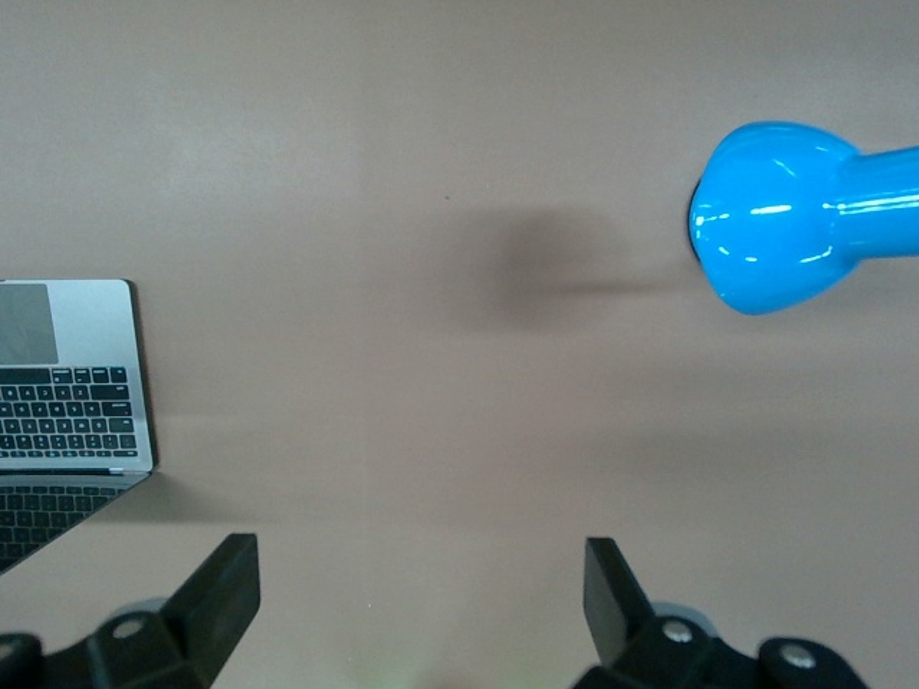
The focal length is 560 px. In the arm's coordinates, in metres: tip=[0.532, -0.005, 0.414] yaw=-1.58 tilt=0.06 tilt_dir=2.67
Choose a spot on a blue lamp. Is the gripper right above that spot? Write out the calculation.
Blue lamp: pixel (790, 207)
Where the gripper would land: (460, 334)
Offset right in the picture ≈ 0.188 m
Offset up in the picture ≈ 0.108 m
Picture right, in the arm's axes = (cos(yaw), sin(yaw)) = (cos(-1.58), sin(-1.58)) = (-0.009, -1.000)
Picture up, in the arm's axes = (-sin(yaw), cos(yaw)) = (1.000, -0.009)
Move = offset right × picture right + offset up × picture up = 0.188 × (-0.009, -1.000) + 0.108 × (1.000, -0.009) = (0.106, -0.189) m
Goal = tip + move = (0.532, -0.005) + (0.106, -0.189) = (0.638, -0.194) m
Distance to move = √(0.106² + (-0.189)²) = 0.217 m
Lined up (within 0.02 m)? 0.217 ≥ 0.02, so no
